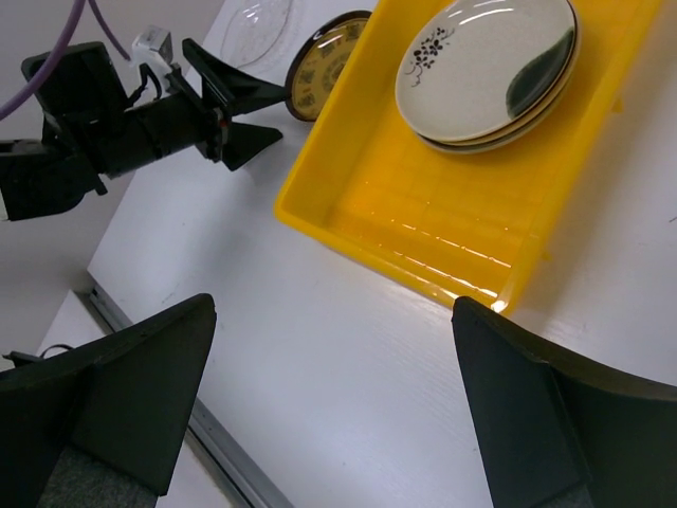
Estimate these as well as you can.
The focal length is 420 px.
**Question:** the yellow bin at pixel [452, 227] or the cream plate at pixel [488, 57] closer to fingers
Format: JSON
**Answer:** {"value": "yellow bin"}

